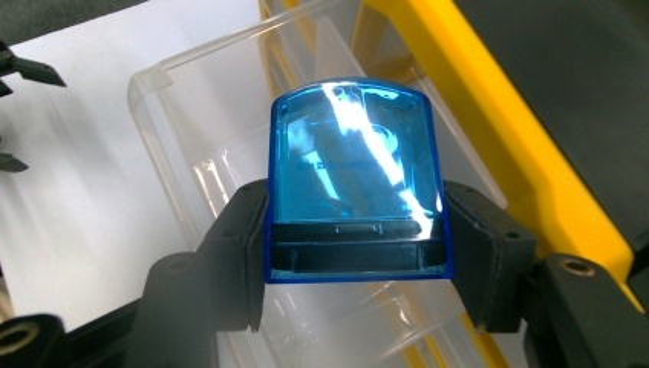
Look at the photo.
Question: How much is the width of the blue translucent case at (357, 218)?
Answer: Roughly 45 millimeters.

